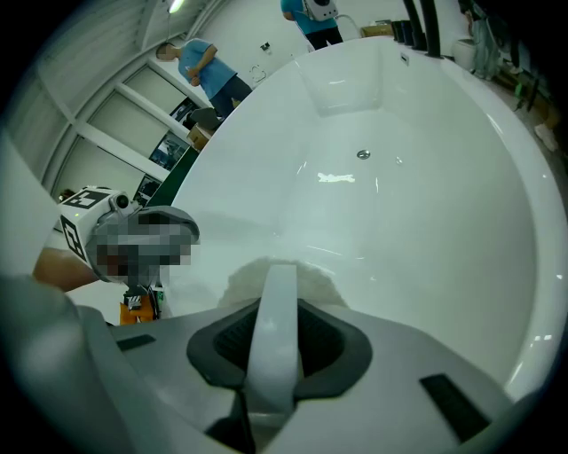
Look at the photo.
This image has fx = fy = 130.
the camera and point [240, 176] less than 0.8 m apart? yes
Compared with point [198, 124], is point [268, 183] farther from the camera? no
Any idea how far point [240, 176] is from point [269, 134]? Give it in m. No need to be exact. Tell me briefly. Close to 0.28 m.
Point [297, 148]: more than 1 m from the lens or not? no
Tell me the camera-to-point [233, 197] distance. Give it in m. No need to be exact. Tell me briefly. It's 0.51 m away.
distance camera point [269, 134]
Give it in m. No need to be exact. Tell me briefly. Point [269, 134] sits about 0.57 m away.
